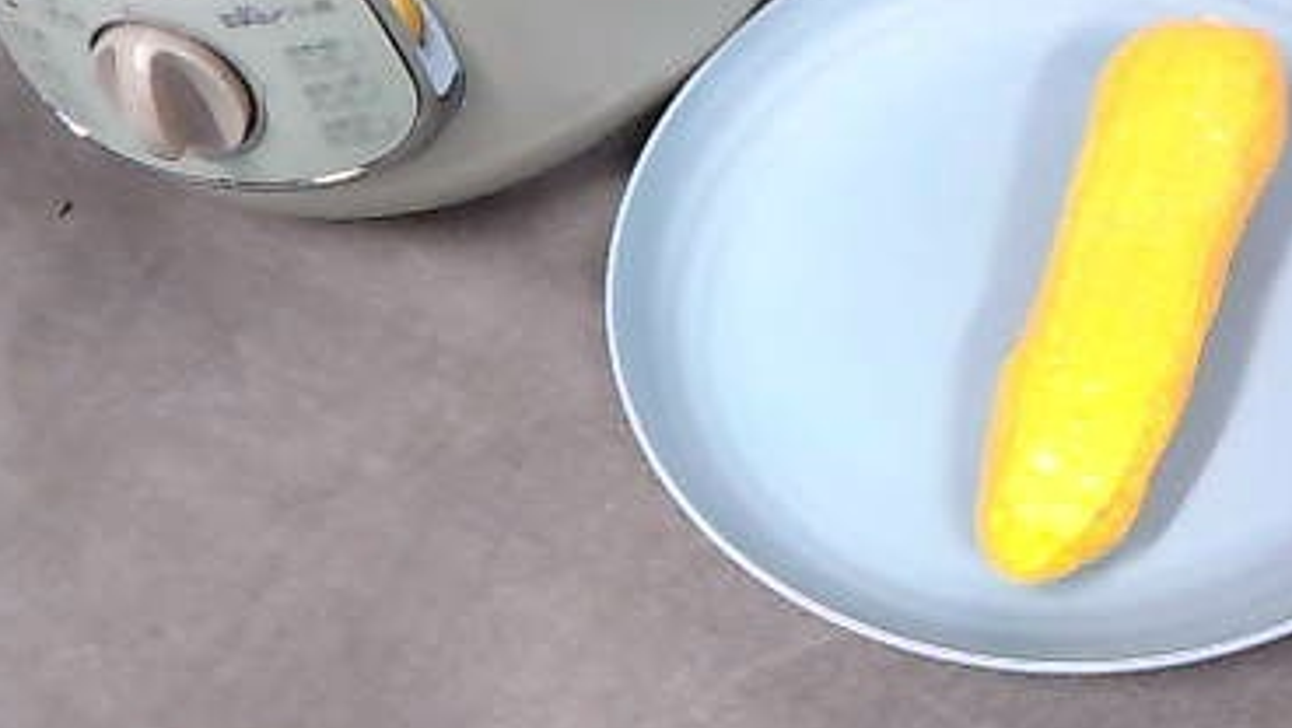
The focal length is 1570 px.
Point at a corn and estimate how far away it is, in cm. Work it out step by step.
Pixel: (1192, 99)
Edge pixels: (1034, 577), (1221, 23)
Apparent size = √((1221 − 1034)² + (577 − 23)²) = 585 px
Actual size ≈ 12.7 cm
Depth = focal length × actual size / apparent size = 1570 × 12.7 / 585 = 34.1 cm
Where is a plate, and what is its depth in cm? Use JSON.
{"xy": [842, 204], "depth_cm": 39.3}
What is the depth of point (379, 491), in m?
0.409
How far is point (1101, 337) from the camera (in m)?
0.326
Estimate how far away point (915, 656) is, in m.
0.349
